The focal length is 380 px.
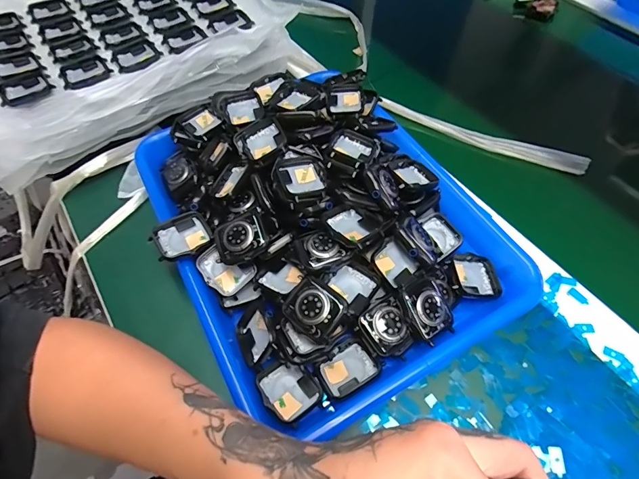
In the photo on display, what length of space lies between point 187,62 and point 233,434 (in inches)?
13.69

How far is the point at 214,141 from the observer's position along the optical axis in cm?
37.8

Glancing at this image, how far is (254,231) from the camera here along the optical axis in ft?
0.990

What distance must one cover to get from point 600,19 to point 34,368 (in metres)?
0.780

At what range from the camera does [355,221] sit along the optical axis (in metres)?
0.313

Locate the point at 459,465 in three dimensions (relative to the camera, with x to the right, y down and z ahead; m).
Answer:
(0.060, 0.096, 0.163)

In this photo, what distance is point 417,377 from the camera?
10.39 inches

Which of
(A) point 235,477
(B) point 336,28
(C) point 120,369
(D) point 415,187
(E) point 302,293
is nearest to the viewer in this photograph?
(A) point 235,477

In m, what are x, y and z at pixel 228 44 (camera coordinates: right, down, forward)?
(-0.094, -0.202, 0.396)

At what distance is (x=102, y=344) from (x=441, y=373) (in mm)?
242

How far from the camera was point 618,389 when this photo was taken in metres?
0.278

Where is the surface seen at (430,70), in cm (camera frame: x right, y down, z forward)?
(40.4, -61.3, 138.5)

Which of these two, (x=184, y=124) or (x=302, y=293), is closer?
(x=302, y=293)

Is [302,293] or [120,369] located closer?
[120,369]

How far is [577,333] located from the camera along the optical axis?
11.83 inches

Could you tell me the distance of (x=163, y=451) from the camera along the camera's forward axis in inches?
8.33

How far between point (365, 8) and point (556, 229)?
72.0 centimetres

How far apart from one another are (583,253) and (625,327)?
0.682 feet

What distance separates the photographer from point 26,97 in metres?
0.372

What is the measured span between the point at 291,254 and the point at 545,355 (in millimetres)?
212

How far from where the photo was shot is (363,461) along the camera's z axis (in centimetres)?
17.1

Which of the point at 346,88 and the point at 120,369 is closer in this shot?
the point at 120,369

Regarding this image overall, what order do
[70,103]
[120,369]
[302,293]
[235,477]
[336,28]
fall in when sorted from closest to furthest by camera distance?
[235,477]
[120,369]
[302,293]
[70,103]
[336,28]
